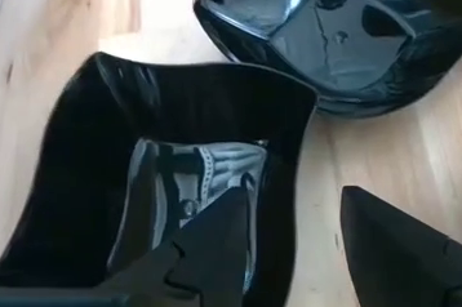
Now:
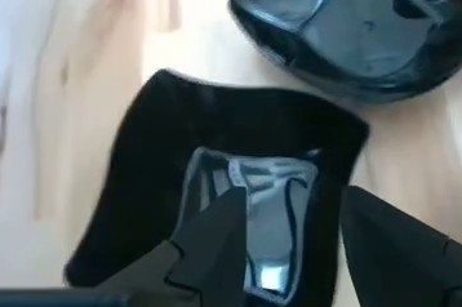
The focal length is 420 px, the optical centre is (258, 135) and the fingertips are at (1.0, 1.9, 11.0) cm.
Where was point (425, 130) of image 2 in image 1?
[396, 149]
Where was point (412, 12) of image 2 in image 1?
[386, 24]
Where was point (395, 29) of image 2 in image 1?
[368, 41]
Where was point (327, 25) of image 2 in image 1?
[298, 33]
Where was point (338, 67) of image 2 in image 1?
[307, 79]
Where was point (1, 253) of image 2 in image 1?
out of view
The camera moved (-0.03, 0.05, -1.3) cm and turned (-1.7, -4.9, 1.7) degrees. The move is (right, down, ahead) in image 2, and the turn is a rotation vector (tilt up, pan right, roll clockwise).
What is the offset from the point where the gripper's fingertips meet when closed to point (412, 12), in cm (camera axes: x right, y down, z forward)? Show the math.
Same point in image 1: (386, 24)
Lens distortion: small
Corrected for the turn = (386, 24) rotated by (1.7, 4.9, -1.7) degrees = (424, 2)
Disparity in x = 424 - 412 = 12 px
Pixels from centre = 424 - 258 = 166 px
Depth = (focal length · move right - pixels from centre · move ahead) / disparity = (420 · (-0.03) - 166 · (-1.3)) / 12 = (-12.6 - (-215.8)) / 12 = 203.2 / 12 = 16.9 cm
Right of the camera = (x - centre x) · depth / focal length = (412 - 258) · 16.9 / 420 = 6.2 cm
Down from the camera = (y - centre y) · depth / focal length = (12 - 135) · 16.9 / 420 = -4.9 cm
From the fingertips = (right, down, depth) - fingertips = (6.2, -4.9, 16.9) - (1.0, 1.9, 11.0) = (5.2, -6.8, 5.9) cm
Between the fingers? no
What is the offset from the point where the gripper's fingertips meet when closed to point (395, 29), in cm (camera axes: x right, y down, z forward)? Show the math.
Same point in image 1: (368, 41)
Lens distortion: small
Corrected for the turn = (368, 41) rotated by (1.7, 4.9, -1.7) degrees = (405, 21)
Disparity in x = 405 - 395 = 10 px
Pixels from centre = 405 - 258 = 147 px
Depth = (focal length · move right - pixels from centre · move ahead) / disparity = (420 · (-0.03) - 147 · (-1.3)) / 10 = (-12.6 - (-191.1)) / 10 = 178.5 / 10 = 17.9 cm
Right of the camera = (x - centre x) · depth / focal length = (395 - 258) · 17.9 / 420 = 5.8 cm
Down from the camera = (y - centre y) · depth / focal length = (29 - 135) · 17.9 / 420 = -4.5 cm
From the fingertips = (right, down, depth) - fingertips = (5.8, -4.5, 17.9) - (1.0, 1.9, 11.0) = (4.8, -6.4, 6.9) cm
Between the fingers? no
